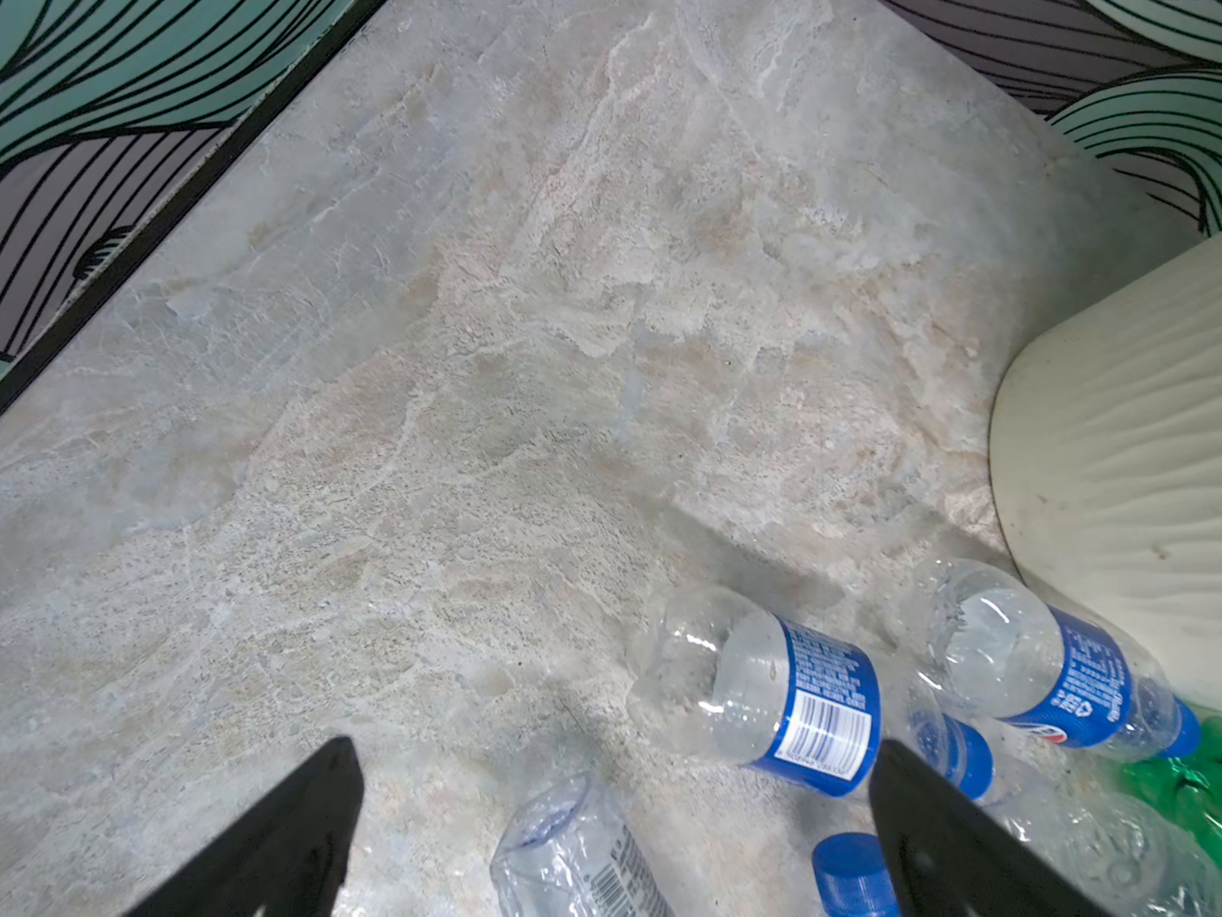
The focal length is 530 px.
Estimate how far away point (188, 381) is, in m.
0.226
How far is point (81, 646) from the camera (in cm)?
19.7
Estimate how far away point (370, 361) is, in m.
0.245
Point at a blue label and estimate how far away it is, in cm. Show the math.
Position in the image: (1080, 714)
Edges: (1055, 742), (1103, 629)
Size in pixels = √((1103 - 1055)² + (742 - 629)²) = 123 px
True size ≈ 5.2 cm
Distance = focal length · true size / size in pixels = 530 · 5.2 / 123 = 22.4 cm
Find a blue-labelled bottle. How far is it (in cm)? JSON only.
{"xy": [754, 691], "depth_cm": 19.4}
